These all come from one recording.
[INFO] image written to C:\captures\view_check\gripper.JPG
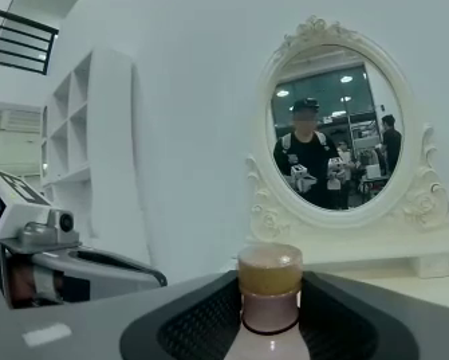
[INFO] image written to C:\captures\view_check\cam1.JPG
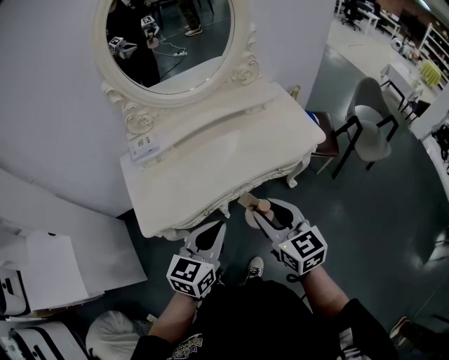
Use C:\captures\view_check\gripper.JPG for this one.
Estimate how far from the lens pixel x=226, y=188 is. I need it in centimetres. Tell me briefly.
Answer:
Somewhere near 79.0 centimeters.
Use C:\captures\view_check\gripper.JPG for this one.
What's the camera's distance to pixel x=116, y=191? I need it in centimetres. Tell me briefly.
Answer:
Somewhere near 99.4 centimeters.
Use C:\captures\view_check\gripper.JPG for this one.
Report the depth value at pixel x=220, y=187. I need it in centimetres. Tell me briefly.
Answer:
Somewhere near 80.9 centimeters.
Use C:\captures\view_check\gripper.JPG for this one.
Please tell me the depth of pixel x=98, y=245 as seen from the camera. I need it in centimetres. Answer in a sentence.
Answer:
The depth is 87.8 centimeters.
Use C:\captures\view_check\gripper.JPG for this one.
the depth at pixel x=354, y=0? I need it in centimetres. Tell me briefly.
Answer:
About 45.4 centimeters.
